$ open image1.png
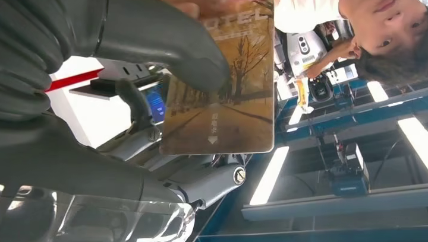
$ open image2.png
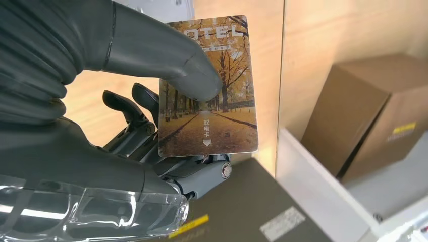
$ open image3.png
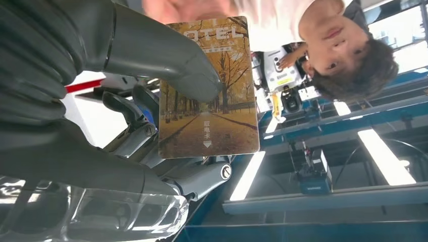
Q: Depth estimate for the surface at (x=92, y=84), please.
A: It's roughly 5 feet from the lens.
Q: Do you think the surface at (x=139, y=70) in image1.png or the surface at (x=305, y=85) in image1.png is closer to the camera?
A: Going with the surface at (x=139, y=70) in image1.png.
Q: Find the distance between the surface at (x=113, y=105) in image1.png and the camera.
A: Estimated at 14 feet.
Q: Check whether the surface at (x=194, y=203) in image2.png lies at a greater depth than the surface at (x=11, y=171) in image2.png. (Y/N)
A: Y
